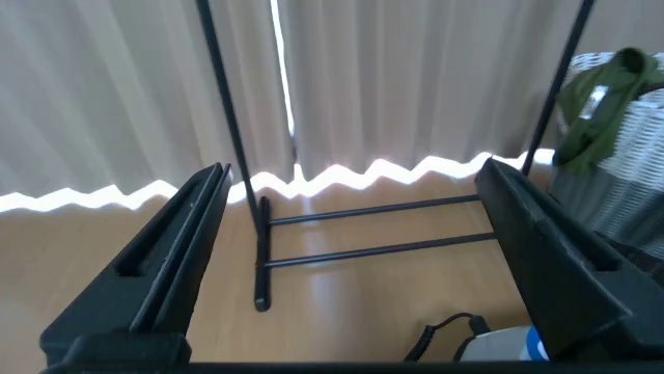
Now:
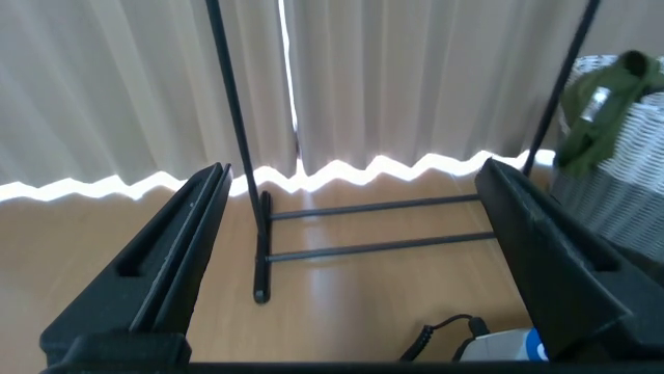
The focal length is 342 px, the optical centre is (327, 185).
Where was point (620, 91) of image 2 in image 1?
[618, 89]
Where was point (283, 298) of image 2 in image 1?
[284, 304]
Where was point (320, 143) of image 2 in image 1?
[317, 148]
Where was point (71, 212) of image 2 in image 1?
[69, 222]
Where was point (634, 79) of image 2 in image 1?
[631, 76]
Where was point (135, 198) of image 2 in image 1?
[132, 208]
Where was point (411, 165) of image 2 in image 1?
[410, 168]
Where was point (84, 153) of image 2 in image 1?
[81, 162]
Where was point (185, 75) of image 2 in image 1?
[181, 82]
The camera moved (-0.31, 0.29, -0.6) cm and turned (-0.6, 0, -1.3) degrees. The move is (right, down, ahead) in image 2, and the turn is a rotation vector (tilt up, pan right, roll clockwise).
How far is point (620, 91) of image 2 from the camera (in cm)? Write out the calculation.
Match in image 1: (618, 89)
Lens distortion: small
Corrected for the turn = (618, 89) rotated by (0.6, 0, 1.3) degrees = (621, 92)
Parallax in x = 621 - 620 = 1 px, too small to triangulate
Depth by eye: about 60.9 cm
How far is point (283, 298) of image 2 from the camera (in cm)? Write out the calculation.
Match in image 1: (284, 304)
Lens distortion: small
Corrected for the turn = (284, 304) rotated by (0.6, 0, 1.3) degrees = (282, 299)
Parallax in x = 282 - 283 = -1 px, too small to triangulate
Depth by eye: about 85.3 cm
